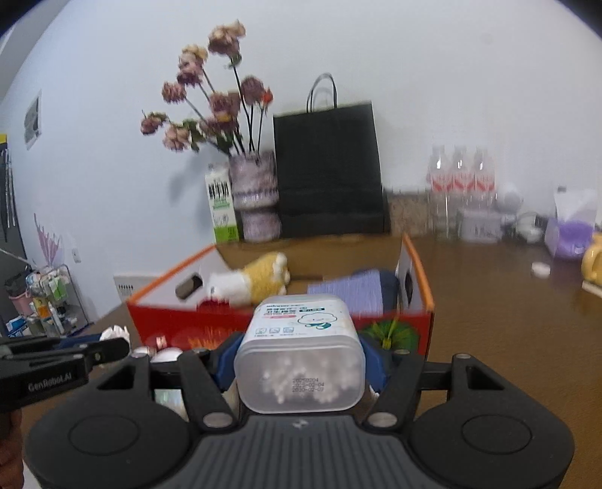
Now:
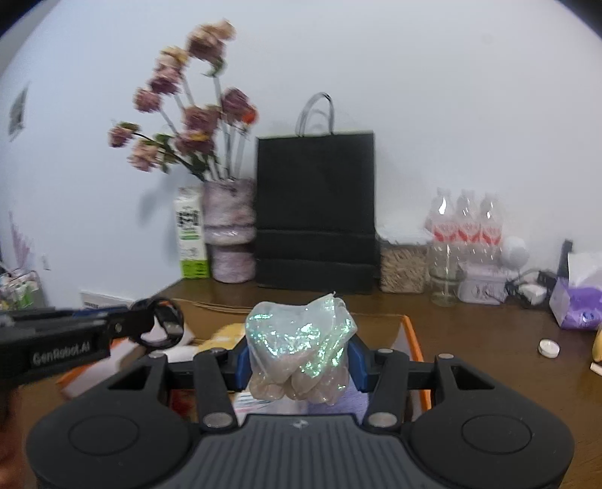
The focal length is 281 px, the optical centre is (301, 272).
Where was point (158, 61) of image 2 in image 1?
[181, 59]
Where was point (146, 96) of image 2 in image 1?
[172, 89]
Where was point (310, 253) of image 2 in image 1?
[327, 207]
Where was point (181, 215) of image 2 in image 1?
[211, 188]
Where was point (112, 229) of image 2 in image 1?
[144, 212]
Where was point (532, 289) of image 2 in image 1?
[528, 229]
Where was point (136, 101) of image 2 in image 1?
[164, 94]
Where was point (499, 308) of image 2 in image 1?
[496, 243]
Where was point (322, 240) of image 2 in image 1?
[337, 195]
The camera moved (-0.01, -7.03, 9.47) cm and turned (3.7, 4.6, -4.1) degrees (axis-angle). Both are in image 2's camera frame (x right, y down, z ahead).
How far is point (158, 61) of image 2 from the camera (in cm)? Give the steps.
Match in image 1: (181, 59)
Lens distortion: too large to triangulate
Depth by eye ≈ 39.8 cm
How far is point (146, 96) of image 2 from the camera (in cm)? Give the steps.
Match in image 1: (172, 89)
Lens distortion: too large to triangulate
Depth by eye ≈ 45.4 cm
